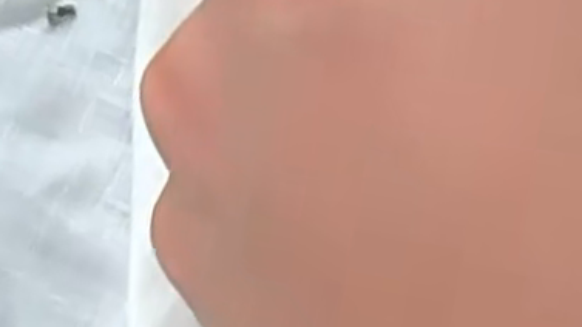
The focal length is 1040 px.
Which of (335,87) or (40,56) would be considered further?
(40,56)

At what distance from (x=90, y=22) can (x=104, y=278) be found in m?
0.044

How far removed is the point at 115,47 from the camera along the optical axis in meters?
0.177

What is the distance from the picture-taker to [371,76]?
3.82 inches

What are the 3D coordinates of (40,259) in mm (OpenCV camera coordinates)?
(-40, 15, 165)

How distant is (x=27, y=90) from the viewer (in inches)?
6.87

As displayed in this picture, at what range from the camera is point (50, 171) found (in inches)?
6.65

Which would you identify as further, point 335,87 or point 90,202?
point 90,202

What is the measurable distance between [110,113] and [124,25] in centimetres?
1.5

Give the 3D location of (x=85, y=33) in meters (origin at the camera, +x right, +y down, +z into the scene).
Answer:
(-0.035, -0.022, 0.177)

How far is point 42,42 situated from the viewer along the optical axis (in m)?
0.177

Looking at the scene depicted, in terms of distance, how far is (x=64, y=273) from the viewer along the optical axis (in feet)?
0.540

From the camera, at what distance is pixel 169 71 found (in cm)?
11.9

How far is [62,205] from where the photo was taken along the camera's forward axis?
0.167 m

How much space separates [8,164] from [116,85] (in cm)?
2.2

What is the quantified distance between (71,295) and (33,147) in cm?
2.6

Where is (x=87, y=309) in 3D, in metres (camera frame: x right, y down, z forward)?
(-0.032, 0.023, 0.163)

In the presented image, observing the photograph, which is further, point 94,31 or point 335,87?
point 94,31

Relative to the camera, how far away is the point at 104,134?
172 millimetres
